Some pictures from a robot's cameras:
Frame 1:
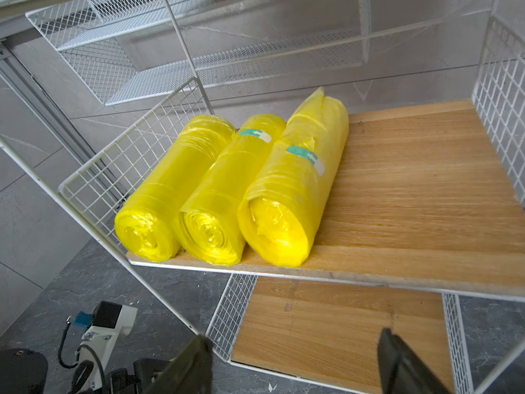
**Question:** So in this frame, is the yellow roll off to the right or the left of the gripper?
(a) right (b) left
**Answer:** b

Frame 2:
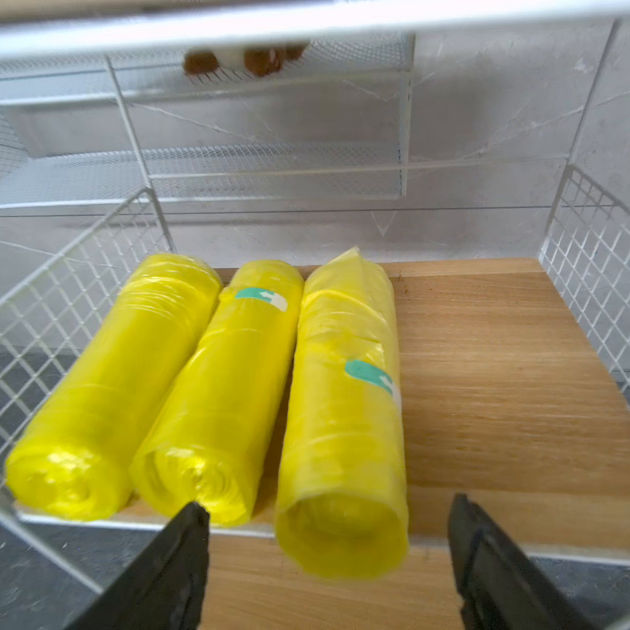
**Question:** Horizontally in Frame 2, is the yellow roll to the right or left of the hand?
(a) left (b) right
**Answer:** a

